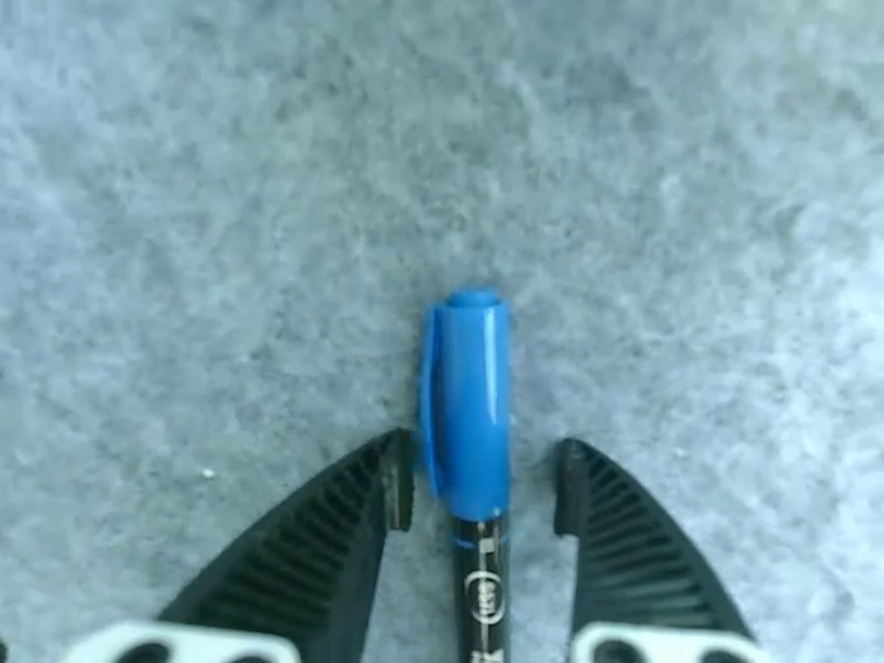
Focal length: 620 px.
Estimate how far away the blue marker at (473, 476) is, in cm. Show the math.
Actual size ~ 1.4 cm
Opposite edges: (430, 476), (508, 476)
Size in the image = 508 - 430 = 78 px
Depth = focal length * actual size / size in the image = 620 * 1.4 / 78 = 11.1 cm
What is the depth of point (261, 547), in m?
0.090
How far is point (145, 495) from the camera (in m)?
0.122
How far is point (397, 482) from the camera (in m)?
0.108
